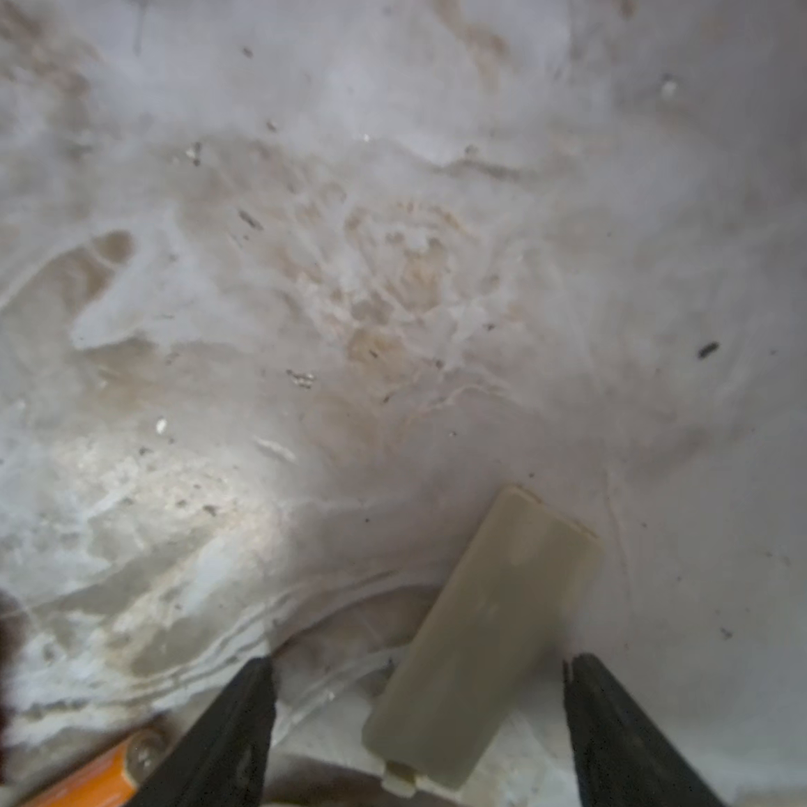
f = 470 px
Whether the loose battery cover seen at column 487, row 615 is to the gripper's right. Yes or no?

yes

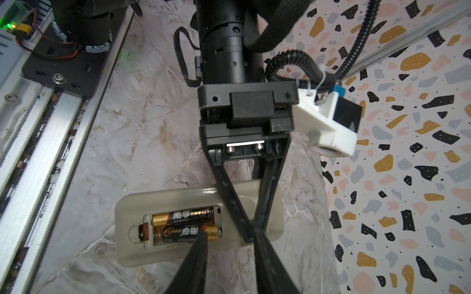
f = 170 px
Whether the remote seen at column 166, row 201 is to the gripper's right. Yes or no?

no

